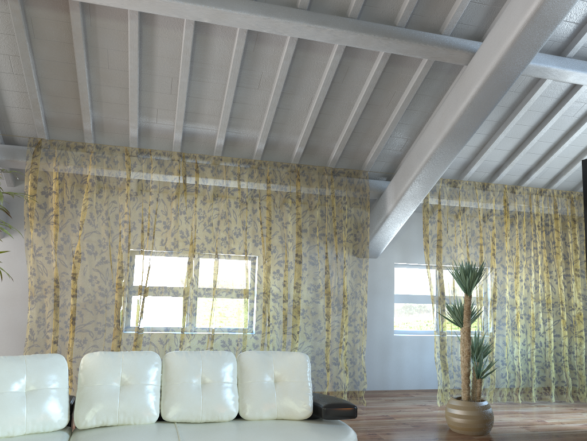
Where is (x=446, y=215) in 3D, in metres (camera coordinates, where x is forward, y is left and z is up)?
(12.05, -3.63, 0.13)

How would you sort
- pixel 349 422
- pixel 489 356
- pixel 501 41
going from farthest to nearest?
pixel 489 356
pixel 349 422
pixel 501 41

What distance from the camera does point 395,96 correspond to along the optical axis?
5.00 m

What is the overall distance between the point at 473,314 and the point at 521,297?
8.41 metres

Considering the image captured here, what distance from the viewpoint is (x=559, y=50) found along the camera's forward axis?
4.70m

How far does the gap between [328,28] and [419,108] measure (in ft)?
5.27

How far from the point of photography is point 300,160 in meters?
5.70

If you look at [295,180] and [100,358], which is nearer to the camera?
[100,358]

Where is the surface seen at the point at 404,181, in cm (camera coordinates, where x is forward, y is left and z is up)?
(536, -117, 41)

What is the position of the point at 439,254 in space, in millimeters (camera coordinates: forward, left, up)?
(16527, -4762, -1090)

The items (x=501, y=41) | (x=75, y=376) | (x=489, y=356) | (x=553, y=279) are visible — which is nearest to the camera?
(x=501, y=41)

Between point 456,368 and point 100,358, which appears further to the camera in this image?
point 456,368

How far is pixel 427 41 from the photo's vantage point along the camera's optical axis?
4.23 m

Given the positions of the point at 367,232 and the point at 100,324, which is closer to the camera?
the point at 100,324

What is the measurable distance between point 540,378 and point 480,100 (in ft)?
32.9

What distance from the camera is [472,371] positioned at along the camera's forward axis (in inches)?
417

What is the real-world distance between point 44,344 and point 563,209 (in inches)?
488

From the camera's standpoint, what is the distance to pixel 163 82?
461 centimetres

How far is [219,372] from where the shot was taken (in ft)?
10.6

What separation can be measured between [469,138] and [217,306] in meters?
7.24

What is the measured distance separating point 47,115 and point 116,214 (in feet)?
21.4

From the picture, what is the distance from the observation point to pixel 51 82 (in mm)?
4499

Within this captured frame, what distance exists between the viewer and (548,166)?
6.19 metres
